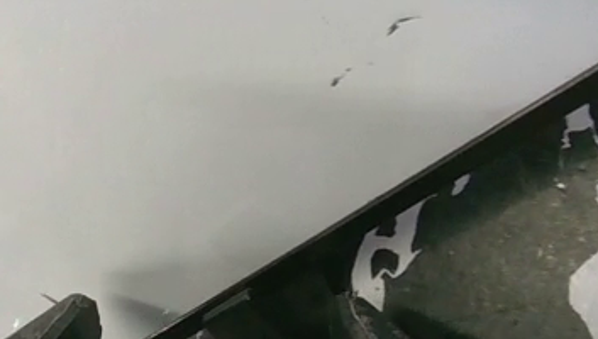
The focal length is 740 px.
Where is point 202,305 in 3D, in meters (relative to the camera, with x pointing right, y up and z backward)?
(-0.022, -0.031, -0.163)

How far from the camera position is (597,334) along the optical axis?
0.144m

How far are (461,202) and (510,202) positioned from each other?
1.0 centimetres

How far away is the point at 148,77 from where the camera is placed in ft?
0.414

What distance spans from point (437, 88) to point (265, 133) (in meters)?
0.032

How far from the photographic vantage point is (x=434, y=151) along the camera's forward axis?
14.4 centimetres

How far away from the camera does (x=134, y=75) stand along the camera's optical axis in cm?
12.6

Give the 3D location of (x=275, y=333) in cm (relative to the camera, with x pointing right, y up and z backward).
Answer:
(-0.6, -3.7, -16.5)

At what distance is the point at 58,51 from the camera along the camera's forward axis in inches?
4.76

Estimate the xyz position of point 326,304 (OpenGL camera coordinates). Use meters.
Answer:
(0.006, -0.032, -0.171)

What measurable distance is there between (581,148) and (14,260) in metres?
0.118

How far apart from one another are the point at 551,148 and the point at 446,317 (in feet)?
0.136

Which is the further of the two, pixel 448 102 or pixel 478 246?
pixel 478 246

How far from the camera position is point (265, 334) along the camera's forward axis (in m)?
0.165

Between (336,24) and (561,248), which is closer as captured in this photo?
(336,24)

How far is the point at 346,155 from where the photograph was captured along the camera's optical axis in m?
0.142

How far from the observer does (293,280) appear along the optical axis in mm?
169

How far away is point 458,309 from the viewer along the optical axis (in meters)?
0.158

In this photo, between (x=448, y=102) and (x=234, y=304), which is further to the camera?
(x=234, y=304)

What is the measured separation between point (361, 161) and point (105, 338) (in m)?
0.072
